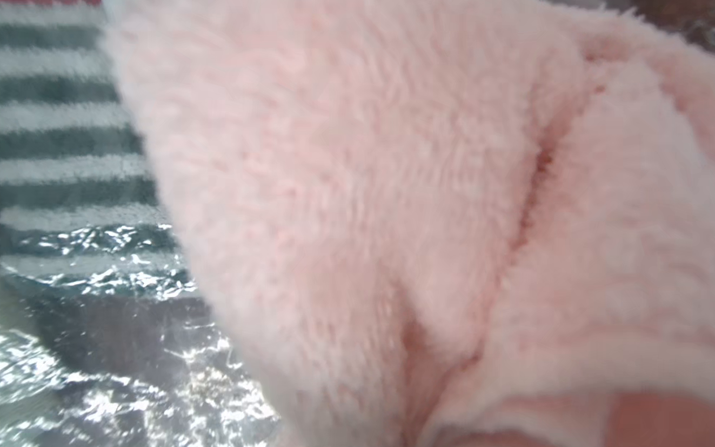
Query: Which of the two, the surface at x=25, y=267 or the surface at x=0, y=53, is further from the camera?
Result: The surface at x=25, y=267 is further.
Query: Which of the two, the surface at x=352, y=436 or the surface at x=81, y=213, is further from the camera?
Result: The surface at x=81, y=213 is further.
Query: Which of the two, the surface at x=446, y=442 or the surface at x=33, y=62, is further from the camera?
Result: The surface at x=33, y=62 is further.
